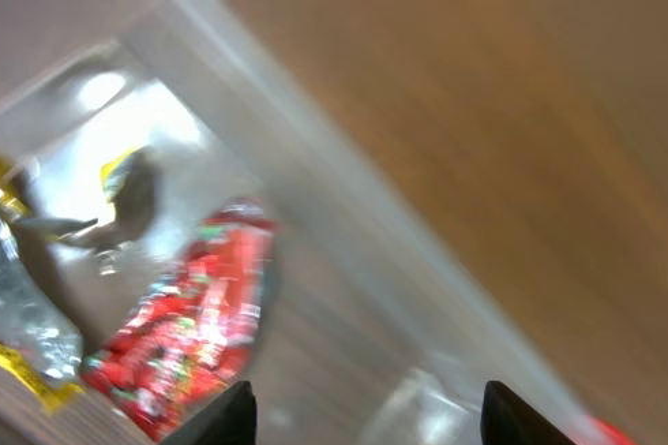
How far are the tips of the gripper jaws from the red wrapper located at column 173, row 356?
1. 8.7 cm
2. 14.3 cm
3. 5.3 cm
2. 14.3 cm
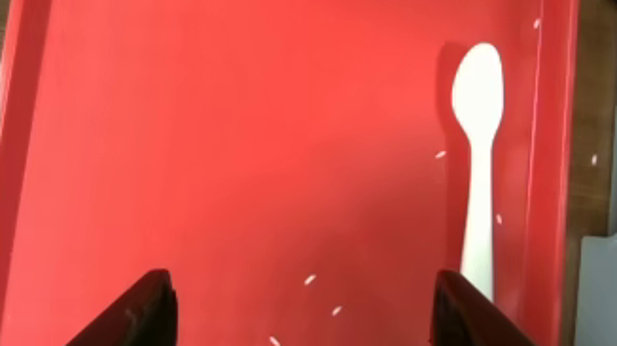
How far are the tips of the gripper jaws from the white plastic spoon?
1. 37.1 cm
2. 26.3 cm
2. 26.3 cm
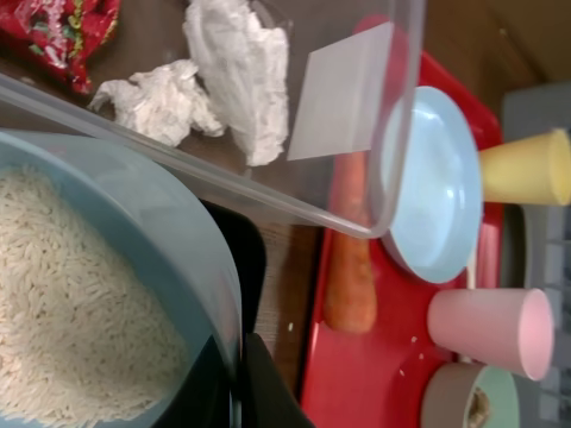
How far are the tips of the gripper jaws from the red wrapper?
1. 17.2 cm
2. 57.4 cm
3. 31.5 cm
4. 9.4 cm
1. 17.2 cm
